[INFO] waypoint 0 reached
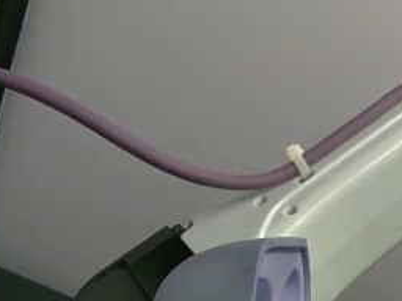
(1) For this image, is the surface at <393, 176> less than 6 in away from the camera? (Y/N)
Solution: N.
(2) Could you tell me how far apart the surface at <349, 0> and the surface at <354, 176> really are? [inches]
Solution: approx 20.7 in
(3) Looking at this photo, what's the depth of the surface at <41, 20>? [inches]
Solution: Estimated at 37.7 in.
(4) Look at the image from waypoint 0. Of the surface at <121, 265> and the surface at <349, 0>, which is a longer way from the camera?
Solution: My answer is the surface at <349, 0>.
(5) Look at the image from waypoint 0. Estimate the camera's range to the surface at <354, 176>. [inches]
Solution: It's roughly 11.5 in from the lens.
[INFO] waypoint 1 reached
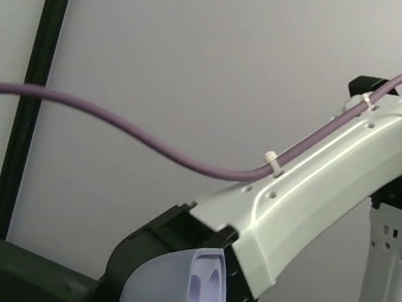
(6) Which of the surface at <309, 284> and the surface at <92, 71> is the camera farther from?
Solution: The farther one is the surface at <92, 71>.
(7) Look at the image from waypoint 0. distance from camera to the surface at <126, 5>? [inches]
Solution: I'd estimate 35.5 in.
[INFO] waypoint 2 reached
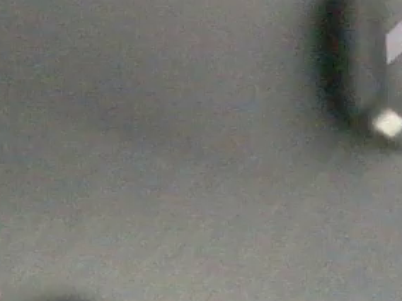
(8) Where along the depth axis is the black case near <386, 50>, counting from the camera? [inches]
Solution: Roughly 7.6 in from the viewpoint.
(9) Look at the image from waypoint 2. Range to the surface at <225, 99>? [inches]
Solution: Somewhere near 7.5 in.
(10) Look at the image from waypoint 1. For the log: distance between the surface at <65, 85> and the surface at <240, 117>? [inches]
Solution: About 14.3 in, straight-line.
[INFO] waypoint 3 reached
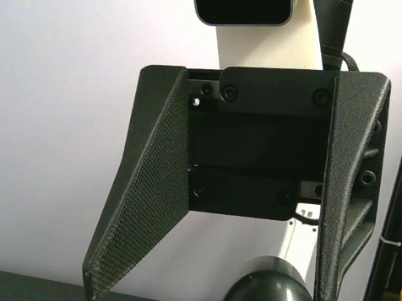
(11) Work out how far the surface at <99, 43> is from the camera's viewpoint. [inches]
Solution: Somewhere near 29.8 in.
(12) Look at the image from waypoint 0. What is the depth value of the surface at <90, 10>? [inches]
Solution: The camera is 36.4 in from the surface at <90, 10>.
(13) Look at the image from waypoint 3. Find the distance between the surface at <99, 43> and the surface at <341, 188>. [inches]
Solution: Roughly 28.6 in in a straight line.
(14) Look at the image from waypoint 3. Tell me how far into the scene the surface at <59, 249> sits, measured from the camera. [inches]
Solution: Its depth is about 32.4 in.
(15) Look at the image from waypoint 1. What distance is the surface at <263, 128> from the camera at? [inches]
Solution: 31.0 in, roughly.
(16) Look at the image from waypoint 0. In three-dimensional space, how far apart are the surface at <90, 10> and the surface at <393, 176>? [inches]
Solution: roughly 27.3 in
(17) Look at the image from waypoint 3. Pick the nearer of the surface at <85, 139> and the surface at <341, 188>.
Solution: The surface at <341, 188> is closest.
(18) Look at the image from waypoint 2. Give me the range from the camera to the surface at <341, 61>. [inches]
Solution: That's 7.9 in.
